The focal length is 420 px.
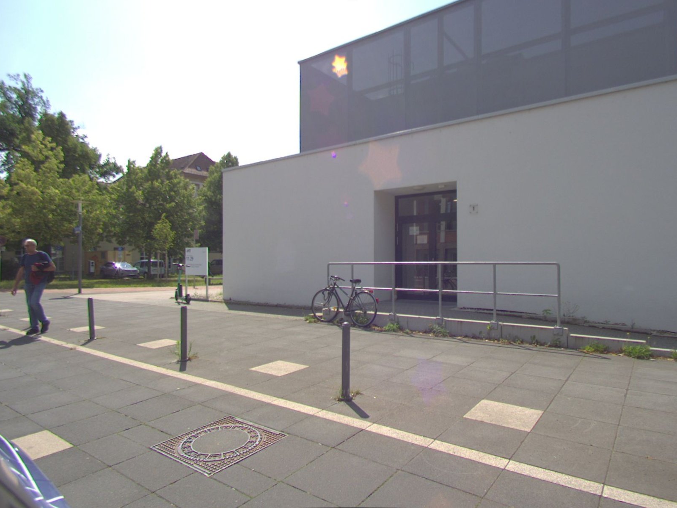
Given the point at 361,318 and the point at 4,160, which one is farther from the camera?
the point at 4,160

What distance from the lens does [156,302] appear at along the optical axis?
15.3 m

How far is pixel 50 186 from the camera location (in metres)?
27.3

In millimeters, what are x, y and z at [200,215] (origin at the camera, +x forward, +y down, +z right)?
(32229, -2821, -10363)

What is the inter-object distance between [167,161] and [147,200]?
4336 mm

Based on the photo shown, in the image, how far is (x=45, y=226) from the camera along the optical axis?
2667cm

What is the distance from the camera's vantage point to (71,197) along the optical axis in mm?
26823

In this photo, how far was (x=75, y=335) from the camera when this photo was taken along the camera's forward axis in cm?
860

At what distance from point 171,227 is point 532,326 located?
2938 centimetres

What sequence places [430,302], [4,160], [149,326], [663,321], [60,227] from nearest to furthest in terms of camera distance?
[663,321]
[149,326]
[430,302]
[60,227]
[4,160]

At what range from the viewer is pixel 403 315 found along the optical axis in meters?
8.58

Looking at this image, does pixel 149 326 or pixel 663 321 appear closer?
pixel 663 321

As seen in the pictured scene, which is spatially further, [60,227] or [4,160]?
[4,160]

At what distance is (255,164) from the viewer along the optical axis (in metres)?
13.7

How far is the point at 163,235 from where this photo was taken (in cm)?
2699

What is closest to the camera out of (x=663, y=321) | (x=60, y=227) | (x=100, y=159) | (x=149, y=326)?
(x=663, y=321)

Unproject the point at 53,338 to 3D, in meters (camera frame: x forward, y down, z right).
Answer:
(8.36, 1.59, -5.47)

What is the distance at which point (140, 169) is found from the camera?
103ft

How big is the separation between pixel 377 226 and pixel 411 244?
2.04m

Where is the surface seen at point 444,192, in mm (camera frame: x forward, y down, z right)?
(10814, -1552, 2755)

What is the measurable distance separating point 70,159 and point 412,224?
37.8 m

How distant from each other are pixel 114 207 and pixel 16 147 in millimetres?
13808

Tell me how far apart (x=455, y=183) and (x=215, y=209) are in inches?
1783
